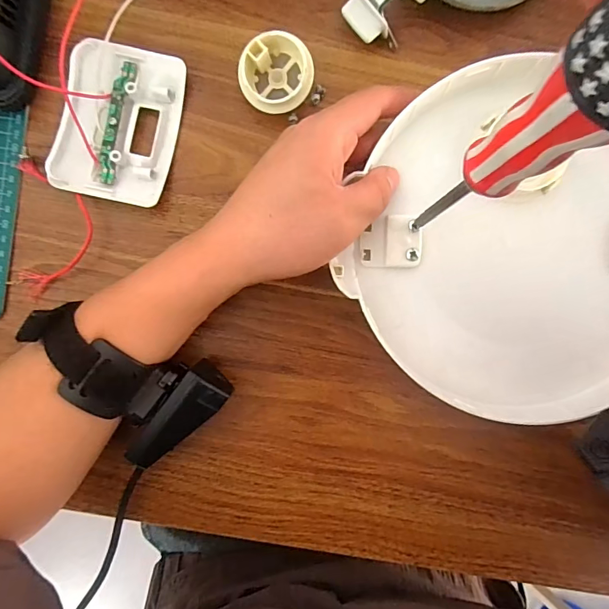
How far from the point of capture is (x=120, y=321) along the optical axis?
21.8 centimetres

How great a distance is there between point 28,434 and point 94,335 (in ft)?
0.191

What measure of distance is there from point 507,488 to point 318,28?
346mm

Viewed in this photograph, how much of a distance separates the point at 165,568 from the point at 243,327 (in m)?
0.259

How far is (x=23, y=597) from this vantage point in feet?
0.607

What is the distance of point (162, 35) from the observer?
0.287 metres

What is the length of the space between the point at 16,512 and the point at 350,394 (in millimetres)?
205

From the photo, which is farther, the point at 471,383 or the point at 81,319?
the point at 471,383

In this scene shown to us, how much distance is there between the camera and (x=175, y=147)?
0.937 ft

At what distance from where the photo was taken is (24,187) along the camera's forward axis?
0.284 meters

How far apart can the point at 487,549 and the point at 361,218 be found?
24.7cm

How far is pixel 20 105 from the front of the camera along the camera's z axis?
28.2cm

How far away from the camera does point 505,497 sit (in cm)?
29.7

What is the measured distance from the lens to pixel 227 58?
0.950 feet

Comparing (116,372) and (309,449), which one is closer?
(116,372)

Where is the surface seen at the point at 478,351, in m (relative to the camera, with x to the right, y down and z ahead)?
(0.108, 0.029, 0.264)

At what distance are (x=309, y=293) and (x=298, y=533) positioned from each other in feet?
0.541

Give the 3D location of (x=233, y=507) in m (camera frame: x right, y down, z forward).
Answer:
(-0.048, 0.139, 0.289)

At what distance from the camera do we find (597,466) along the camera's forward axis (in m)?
0.206

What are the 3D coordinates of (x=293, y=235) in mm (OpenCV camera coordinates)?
(-6, -35, 218)

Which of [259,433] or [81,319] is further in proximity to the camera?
[259,433]
